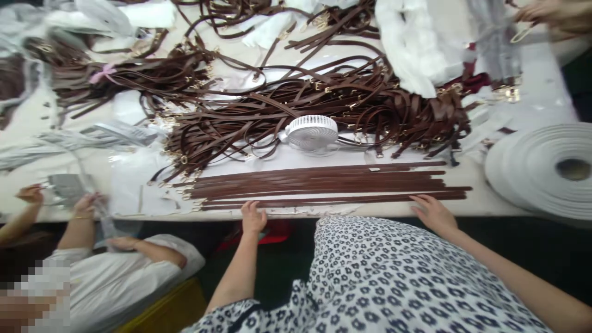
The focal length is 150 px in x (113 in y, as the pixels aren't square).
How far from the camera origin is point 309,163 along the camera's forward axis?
24.49 inches

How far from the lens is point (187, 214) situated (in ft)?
2.203

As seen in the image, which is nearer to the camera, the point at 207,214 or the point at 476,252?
the point at 476,252

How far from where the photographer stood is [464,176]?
0.532 metres

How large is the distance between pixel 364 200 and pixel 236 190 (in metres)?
0.541

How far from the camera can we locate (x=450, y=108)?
1.570ft

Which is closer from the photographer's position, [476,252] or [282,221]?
[476,252]

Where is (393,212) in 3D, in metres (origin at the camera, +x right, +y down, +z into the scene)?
(0.343, 0.226, 0.546)

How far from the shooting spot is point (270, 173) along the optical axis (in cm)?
63.9

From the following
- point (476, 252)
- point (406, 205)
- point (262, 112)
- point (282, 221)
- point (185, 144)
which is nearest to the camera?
point (476, 252)

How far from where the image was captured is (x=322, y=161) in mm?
616

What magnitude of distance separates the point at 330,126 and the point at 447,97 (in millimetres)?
452

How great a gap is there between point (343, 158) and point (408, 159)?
0.240 metres

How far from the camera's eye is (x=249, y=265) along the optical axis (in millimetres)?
375

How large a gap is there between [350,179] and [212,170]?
2.073 ft

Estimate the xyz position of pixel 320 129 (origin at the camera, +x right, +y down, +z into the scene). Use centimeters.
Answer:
(5.3, -14.9, 42.8)

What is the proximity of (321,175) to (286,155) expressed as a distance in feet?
0.617

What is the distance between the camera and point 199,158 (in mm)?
692

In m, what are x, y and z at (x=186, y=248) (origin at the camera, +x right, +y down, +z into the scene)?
(-0.643, 0.599, 0.812)

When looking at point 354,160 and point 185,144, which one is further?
point 185,144

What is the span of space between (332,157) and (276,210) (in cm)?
37.5

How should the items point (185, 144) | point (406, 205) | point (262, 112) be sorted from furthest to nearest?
point (185, 144) → point (262, 112) → point (406, 205)

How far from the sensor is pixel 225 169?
692mm
